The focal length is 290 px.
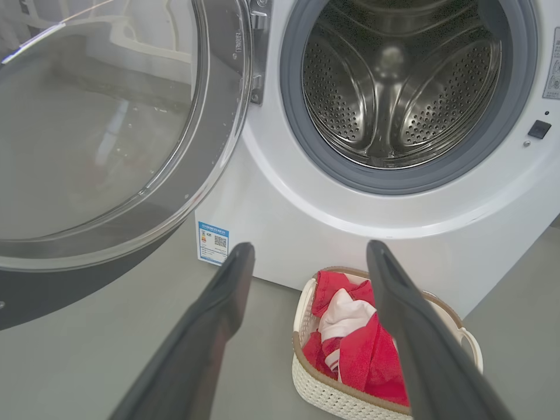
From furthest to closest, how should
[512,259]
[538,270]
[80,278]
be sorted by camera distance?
1. [538,270]
2. [512,259]
3. [80,278]

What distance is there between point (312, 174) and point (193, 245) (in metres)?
0.364

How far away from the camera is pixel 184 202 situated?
35.7 centimetres

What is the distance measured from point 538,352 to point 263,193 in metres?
0.815

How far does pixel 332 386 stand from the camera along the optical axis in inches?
16.73

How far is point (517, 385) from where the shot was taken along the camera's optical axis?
0.556 metres

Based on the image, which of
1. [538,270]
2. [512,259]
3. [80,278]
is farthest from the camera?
[538,270]

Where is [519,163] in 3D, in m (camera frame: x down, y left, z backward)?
(-0.071, -0.357, -0.385)

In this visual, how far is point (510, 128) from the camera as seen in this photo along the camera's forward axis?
0.368 metres

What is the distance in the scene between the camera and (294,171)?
0.518 m

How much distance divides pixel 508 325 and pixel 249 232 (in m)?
0.743

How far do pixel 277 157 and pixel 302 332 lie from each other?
1.065ft

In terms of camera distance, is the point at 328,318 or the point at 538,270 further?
the point at 538,270

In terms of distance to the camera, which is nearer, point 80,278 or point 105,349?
point 80,278

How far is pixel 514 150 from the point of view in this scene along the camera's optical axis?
381 millimetres

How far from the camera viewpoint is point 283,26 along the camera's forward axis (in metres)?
0.397

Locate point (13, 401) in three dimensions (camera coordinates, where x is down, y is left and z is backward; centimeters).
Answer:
(27.8, 39.0, -41.3)

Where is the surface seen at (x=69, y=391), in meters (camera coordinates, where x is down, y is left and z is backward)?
(0.277, 0.322, -0.437)

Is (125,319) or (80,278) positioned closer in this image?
(80,278)

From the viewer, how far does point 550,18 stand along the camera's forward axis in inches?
11.63

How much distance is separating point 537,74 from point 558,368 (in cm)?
74.6

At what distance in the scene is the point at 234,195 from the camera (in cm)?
53.8

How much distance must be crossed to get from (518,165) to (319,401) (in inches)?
19.79
